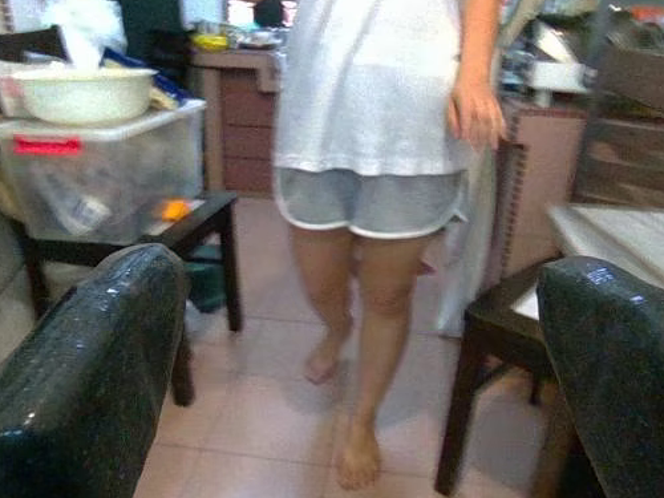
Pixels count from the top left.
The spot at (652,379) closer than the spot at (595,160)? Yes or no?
yes
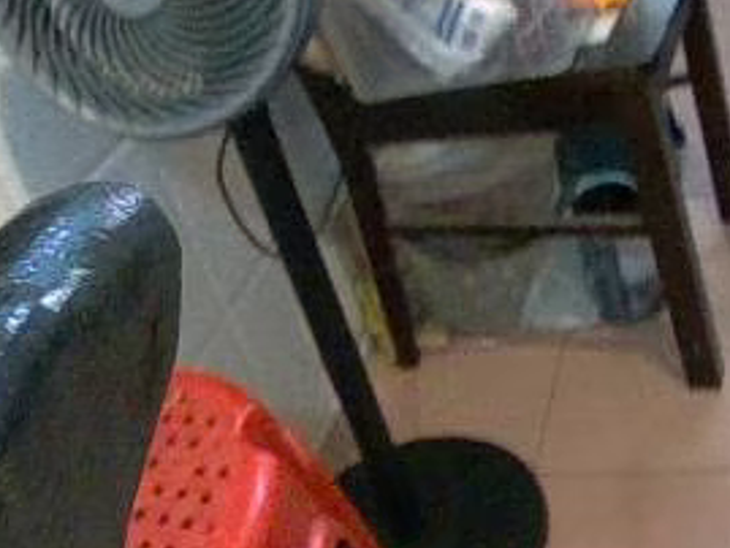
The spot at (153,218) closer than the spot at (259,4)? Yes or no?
yes
